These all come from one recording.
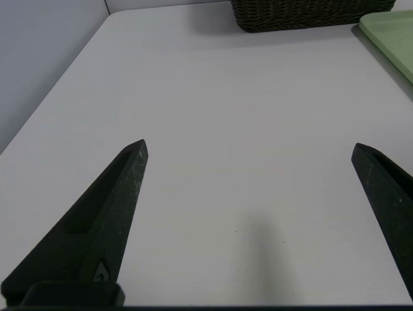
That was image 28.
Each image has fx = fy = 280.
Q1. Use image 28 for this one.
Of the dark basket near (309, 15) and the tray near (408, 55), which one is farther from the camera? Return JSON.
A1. {"result": "dark basket"}

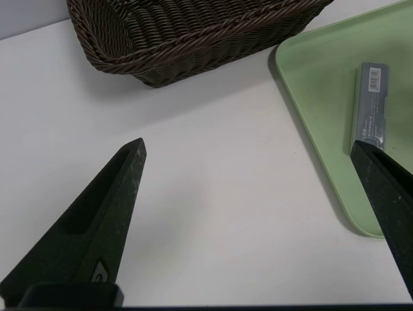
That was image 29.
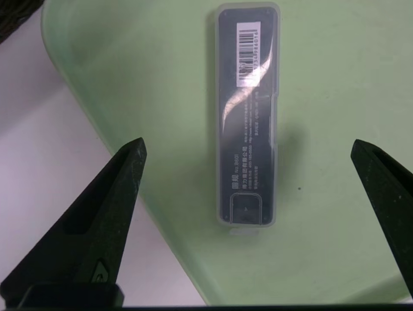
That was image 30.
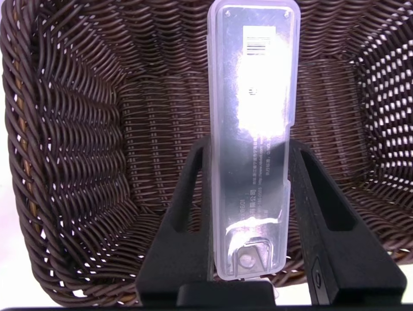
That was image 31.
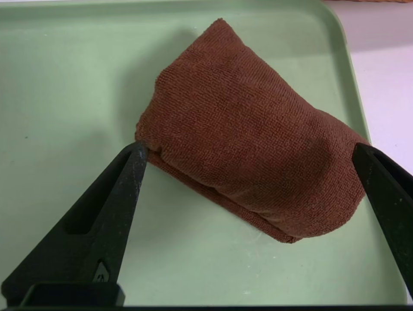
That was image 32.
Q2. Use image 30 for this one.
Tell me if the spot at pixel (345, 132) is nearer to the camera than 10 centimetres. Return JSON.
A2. {"result": false}

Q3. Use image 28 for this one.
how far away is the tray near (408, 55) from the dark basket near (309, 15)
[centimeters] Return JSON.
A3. {"result_cm": 15.1}

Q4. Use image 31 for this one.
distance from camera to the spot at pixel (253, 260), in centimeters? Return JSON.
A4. {"result_cm": 17.1}

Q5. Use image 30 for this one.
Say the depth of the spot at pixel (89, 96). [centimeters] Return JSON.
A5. {"result_cm": 18.9}

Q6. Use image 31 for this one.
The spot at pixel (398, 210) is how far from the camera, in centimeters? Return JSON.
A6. {"result_cm": 20.5}

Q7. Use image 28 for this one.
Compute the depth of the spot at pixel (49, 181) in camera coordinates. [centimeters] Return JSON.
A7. {"result_cm": 25.4}

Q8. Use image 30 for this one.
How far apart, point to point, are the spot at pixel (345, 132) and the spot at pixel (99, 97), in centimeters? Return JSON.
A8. {"result_cm": 15.7}

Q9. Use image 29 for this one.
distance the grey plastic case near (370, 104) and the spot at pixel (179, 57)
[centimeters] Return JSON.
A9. {"result_cm": 22.5}

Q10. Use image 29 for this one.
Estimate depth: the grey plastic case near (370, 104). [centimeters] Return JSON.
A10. {"result_cm": 31.2}

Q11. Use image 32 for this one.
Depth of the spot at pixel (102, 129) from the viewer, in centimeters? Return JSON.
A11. {"result_cm": 17.4}

